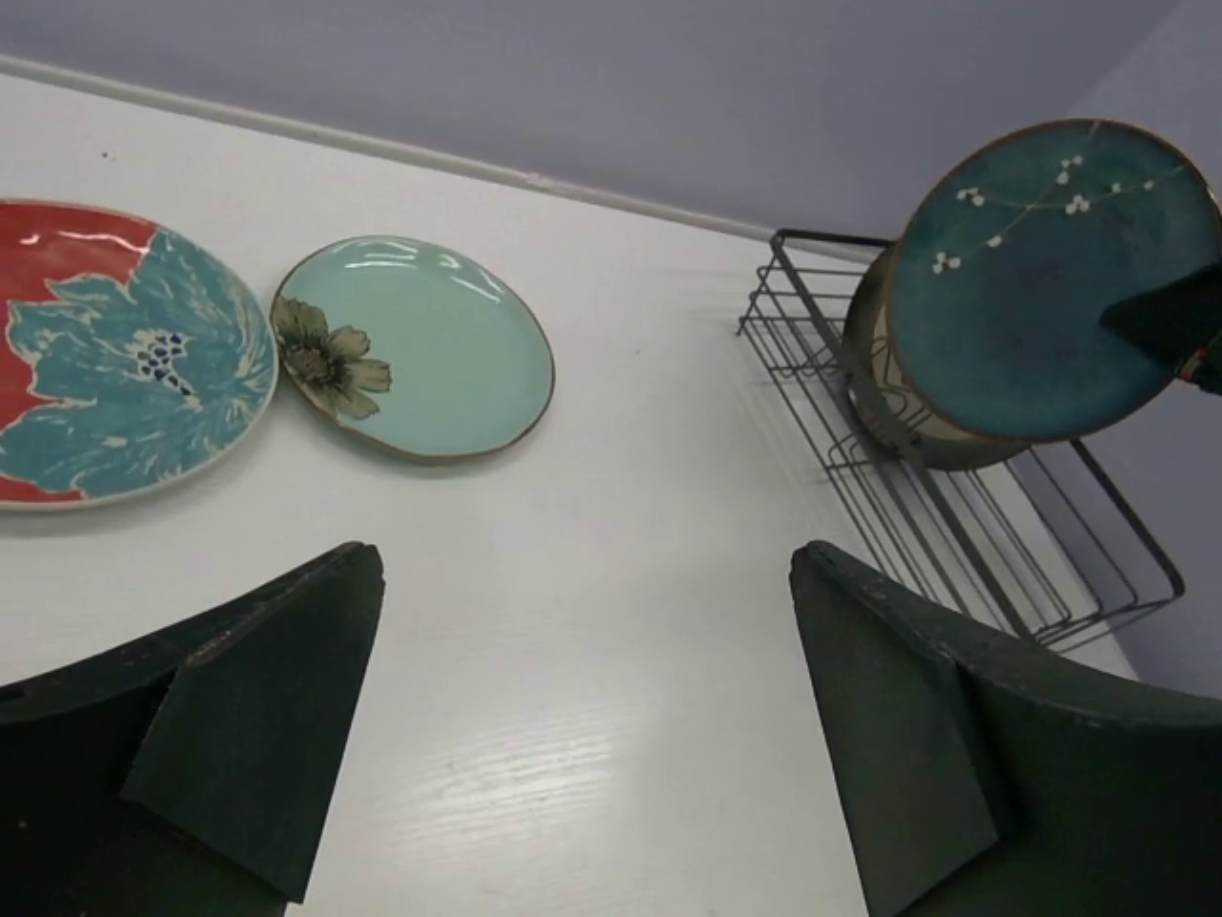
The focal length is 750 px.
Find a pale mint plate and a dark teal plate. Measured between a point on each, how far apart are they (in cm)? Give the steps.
Pale mint plate: pixel (405, 342), depth ≈ 53.1 cm
Dark teal plate: pixel (1072, 218), depth ≈ 46.5 cm
Offset in the image plane ≈ 44.2 cm
Depth offset = 53.1 - 46.5 = 6.6 cm
Total distance = sqrt(offset in the image plane^2 + depth offset^2) = sqrt(44.2^2 + 6.6^2) = 44.7 cm
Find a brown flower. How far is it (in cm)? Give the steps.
Pixel: (325, 362)
Opposite edges: (278, 337), (383, 392)
Span in the image = sqrt((383 - 278)^2 + (392 - 337)^2) = 119 px
True span ≈ 7.2 cm
Distance = focal length * true span / span in the image = 750 * 7.2 / 119 = 45.4 cm
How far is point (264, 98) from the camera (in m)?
0.60
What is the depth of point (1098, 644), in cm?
72.2
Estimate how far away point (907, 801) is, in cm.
9.4
